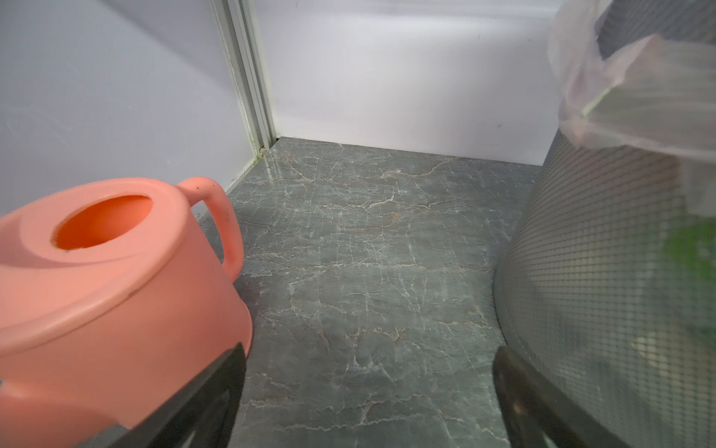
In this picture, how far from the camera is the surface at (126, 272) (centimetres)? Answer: 10.4 centimetres.
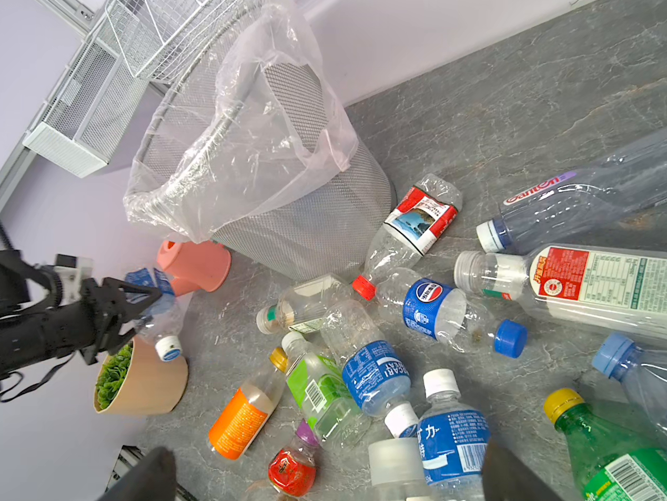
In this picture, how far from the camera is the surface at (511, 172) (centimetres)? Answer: 43.5 centimetres.
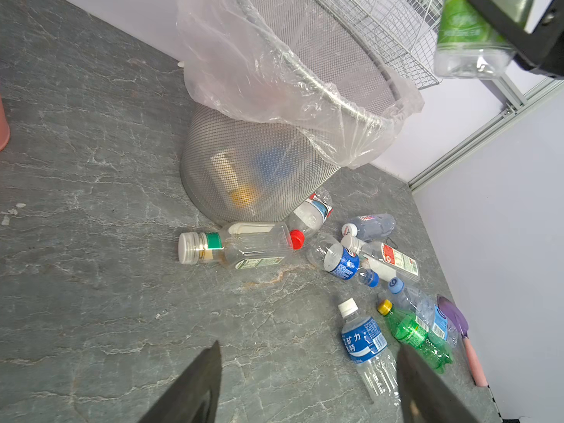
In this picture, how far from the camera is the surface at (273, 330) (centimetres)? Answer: 40.0 centimetres.
